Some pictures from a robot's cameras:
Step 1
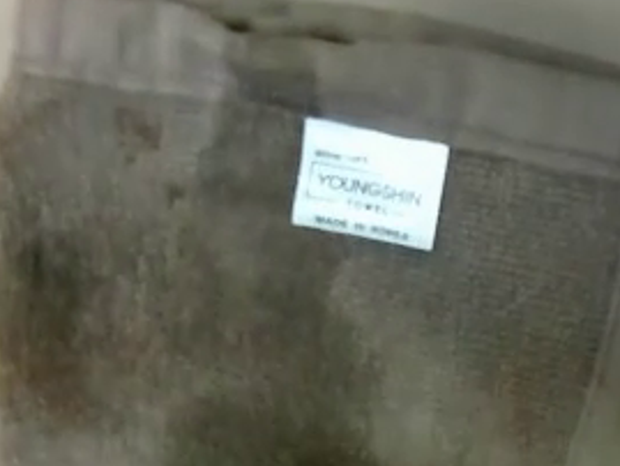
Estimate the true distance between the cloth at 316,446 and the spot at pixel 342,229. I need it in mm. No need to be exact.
Approximately 53 mm.
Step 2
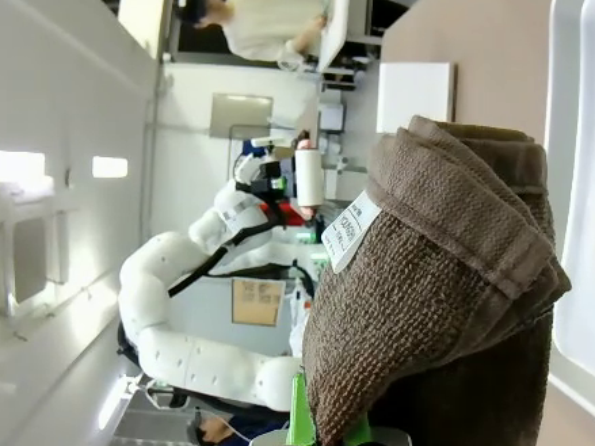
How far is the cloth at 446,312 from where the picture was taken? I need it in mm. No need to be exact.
Somewhere near 109 mm.
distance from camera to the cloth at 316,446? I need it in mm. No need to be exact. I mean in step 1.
About 192 mm.
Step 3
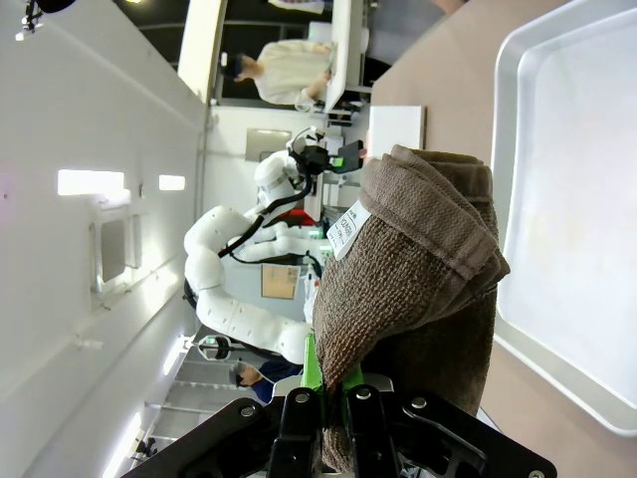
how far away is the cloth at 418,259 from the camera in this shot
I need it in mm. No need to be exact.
112 mm.
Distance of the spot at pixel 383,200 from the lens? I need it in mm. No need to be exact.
Depth: 117 mm.
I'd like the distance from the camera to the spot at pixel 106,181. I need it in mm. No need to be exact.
It's 3028 mm away.
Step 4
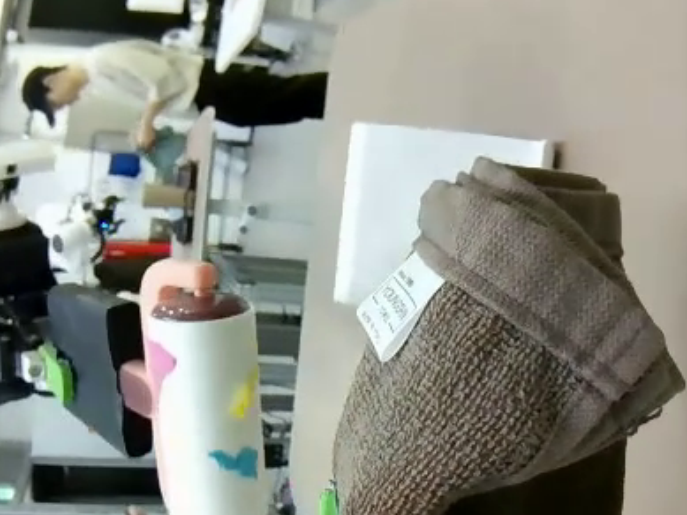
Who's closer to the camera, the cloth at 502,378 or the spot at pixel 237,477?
I'd say the cloth at 502,378.
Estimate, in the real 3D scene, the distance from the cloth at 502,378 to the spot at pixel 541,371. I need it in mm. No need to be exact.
It comes to 7 mm.
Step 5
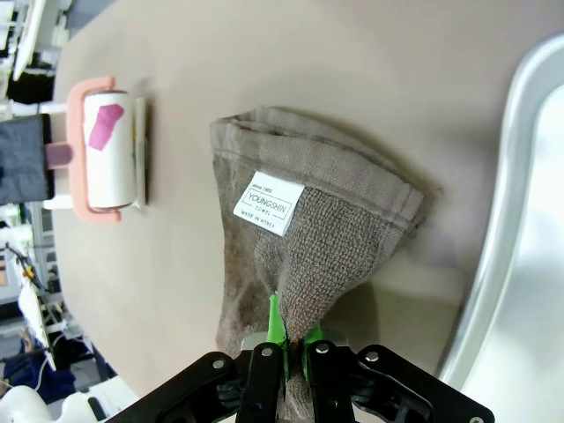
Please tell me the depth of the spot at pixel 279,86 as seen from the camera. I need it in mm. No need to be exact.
Somewhere near 194 mm.
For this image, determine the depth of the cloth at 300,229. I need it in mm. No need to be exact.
Somewhere near 135 mm.
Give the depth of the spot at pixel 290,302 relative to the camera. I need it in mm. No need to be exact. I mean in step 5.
123 mm, roughly.
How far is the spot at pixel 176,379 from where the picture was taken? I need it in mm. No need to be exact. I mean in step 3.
Looks like 4719 mm.
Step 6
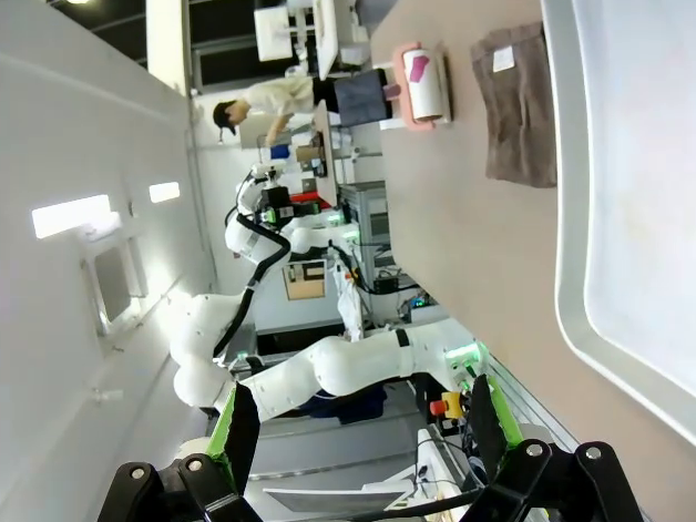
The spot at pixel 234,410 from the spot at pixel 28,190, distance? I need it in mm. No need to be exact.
approx 2957 mm
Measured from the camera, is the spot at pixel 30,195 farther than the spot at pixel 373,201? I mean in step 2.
yes
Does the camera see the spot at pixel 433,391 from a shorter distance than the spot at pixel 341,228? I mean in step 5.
yes
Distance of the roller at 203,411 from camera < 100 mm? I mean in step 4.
no
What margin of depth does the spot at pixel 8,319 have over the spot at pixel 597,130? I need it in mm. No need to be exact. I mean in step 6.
About 1494 mm.
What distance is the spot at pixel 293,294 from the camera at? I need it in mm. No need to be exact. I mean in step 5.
Around 124 mm.
